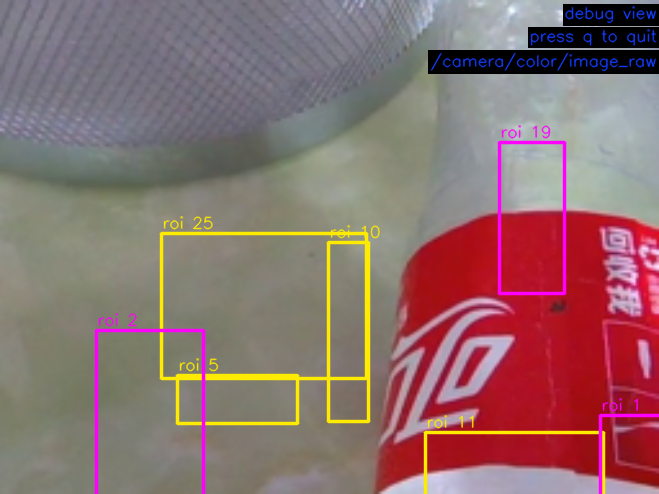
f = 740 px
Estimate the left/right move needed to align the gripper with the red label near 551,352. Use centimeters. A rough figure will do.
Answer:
right: 4
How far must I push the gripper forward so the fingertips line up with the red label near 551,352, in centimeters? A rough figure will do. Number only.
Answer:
2
